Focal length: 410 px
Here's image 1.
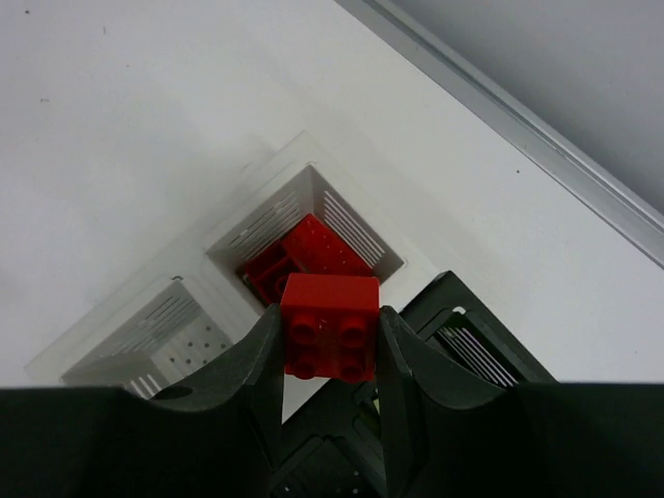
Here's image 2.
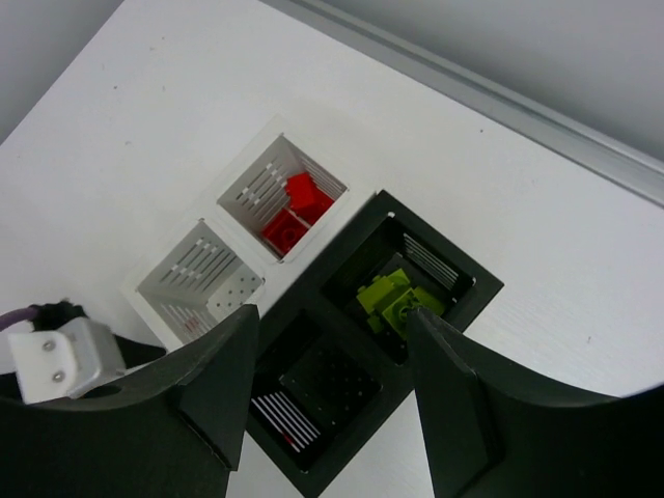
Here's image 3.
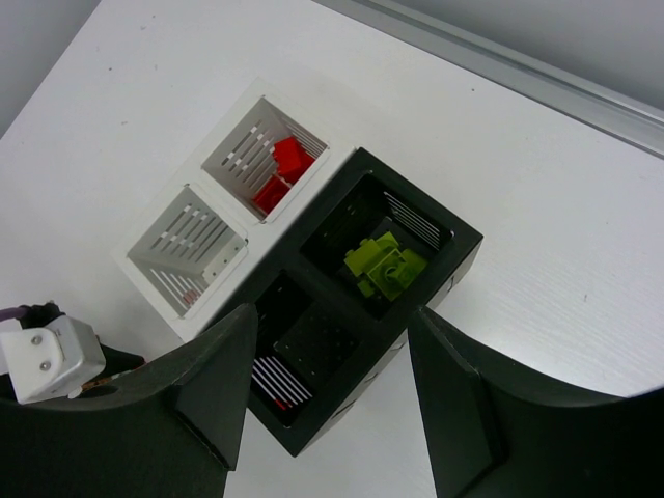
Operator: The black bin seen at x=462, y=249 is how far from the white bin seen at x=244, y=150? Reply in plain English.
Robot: Around 19.9 cm, point to point.
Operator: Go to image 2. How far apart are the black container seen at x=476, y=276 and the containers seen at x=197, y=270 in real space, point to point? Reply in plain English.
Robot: I'd say 23.5 cm.
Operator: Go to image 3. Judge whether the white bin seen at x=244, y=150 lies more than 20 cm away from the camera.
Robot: Yes
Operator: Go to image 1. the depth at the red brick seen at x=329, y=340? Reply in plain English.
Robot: About 13.3 cm.
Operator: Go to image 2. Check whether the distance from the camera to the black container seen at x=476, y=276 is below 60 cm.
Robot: Yes
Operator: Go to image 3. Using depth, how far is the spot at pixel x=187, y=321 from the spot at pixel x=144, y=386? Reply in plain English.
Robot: Straight line: 23.3 cm.
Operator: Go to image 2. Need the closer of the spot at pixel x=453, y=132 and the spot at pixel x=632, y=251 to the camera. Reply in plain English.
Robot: Closer: the spot at pixel x=632, y=251
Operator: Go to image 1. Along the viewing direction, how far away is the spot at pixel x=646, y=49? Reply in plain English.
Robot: 27.4 cm from the camera.
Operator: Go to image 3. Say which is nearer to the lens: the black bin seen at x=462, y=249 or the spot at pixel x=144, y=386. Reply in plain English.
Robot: It's the spot at pixel x=144, y=386.
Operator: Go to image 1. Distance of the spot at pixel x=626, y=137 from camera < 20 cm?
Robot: No
